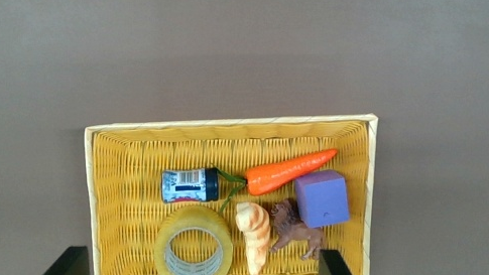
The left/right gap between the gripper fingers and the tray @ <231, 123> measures 1 centimetre to the right.
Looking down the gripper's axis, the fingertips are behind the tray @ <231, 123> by 35 centimetres.
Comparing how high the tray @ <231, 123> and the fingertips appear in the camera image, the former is higher.
